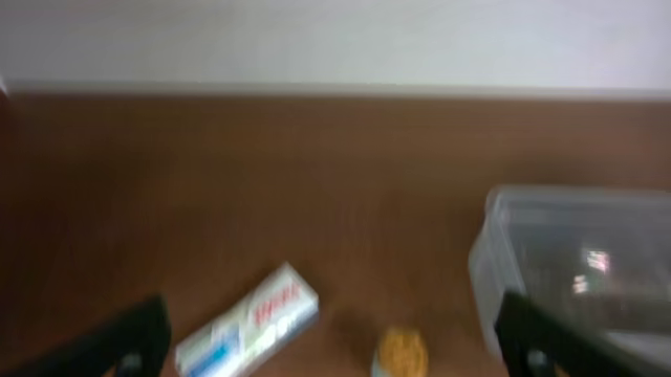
the fingertips are the origin. camera axes are x right, y down, z forward. where is the small jar, in m?
(0.052, 0.096, 0.169)

